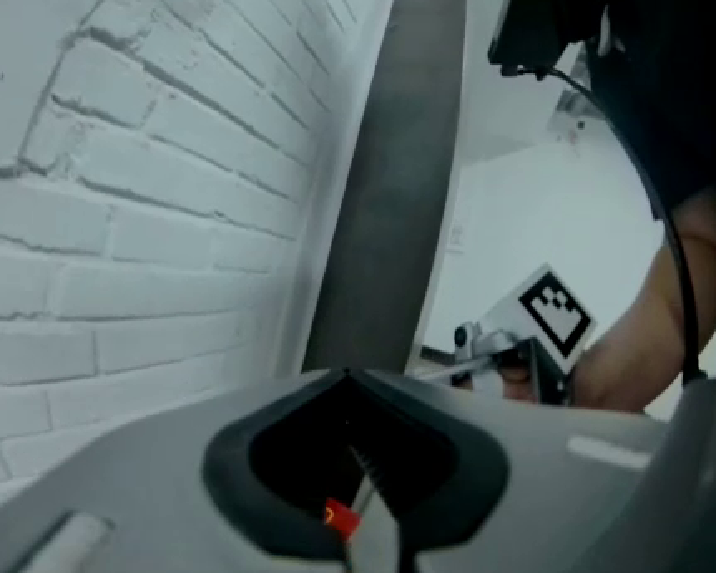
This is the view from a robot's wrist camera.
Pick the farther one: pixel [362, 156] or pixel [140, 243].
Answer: pixel [362, 156]
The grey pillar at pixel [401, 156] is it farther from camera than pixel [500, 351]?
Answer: Yes.
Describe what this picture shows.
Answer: A tilted wrist-camera view shows a dark gripper at the bottom with a small red item visible through it, a white wall and a tall grey panel behind, and a person's arm on the right beside a black-and-white square marker.
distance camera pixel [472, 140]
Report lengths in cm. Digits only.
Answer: 279.5
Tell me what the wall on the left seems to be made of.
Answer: It seems to be made of bricks painted white.
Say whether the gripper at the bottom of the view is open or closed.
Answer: It is hard to be certain, but the dark jaws appear to meet at their tips around a hollow middle, so it looks closed.
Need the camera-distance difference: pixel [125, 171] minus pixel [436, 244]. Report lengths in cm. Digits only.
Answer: -26.9
